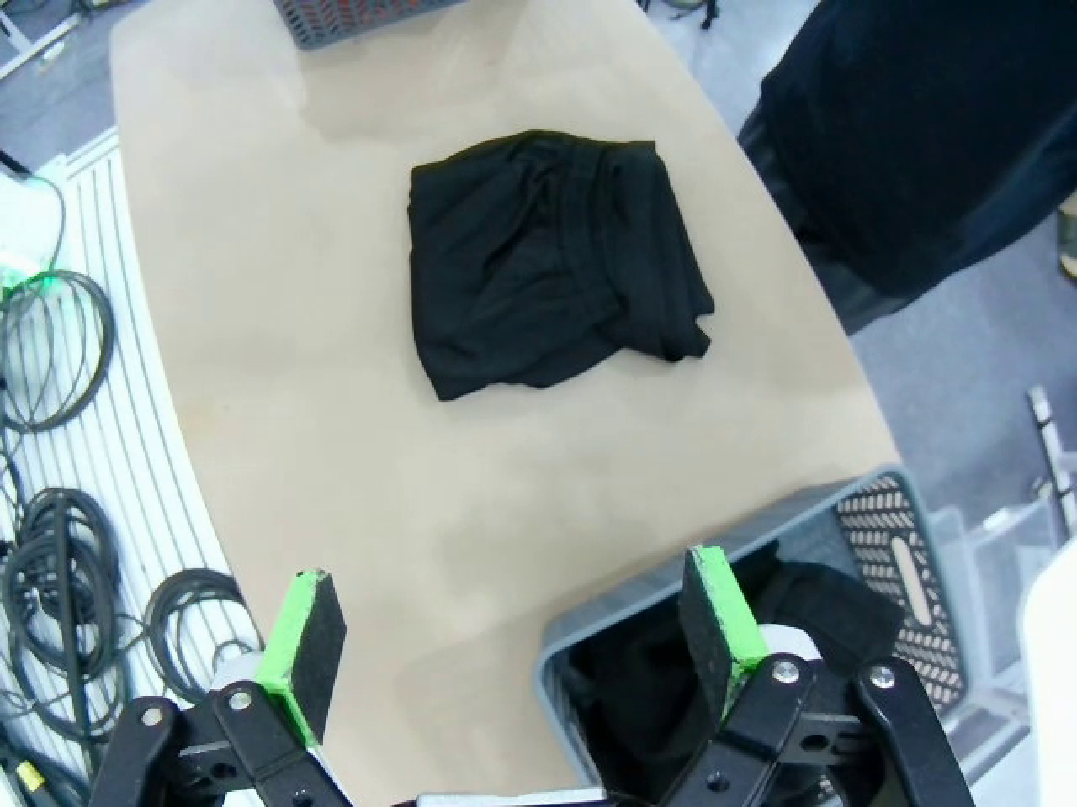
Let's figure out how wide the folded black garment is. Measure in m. About 0.242 m
